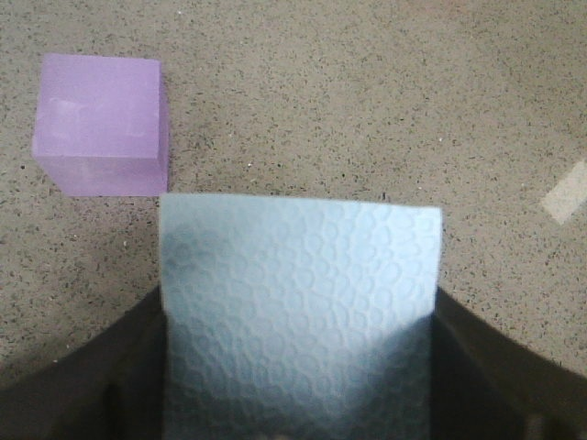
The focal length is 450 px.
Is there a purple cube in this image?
yep

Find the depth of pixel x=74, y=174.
~24.3 centimeters

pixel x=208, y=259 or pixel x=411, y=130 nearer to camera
pixel x=208, y=259

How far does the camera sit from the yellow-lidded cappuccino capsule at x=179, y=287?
This image doesn't seem to have a yellow-lidded cappuccino capsule in it.

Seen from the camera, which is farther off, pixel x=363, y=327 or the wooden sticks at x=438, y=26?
I'd need a view that shows the wooden sticks, and this one doesn't.

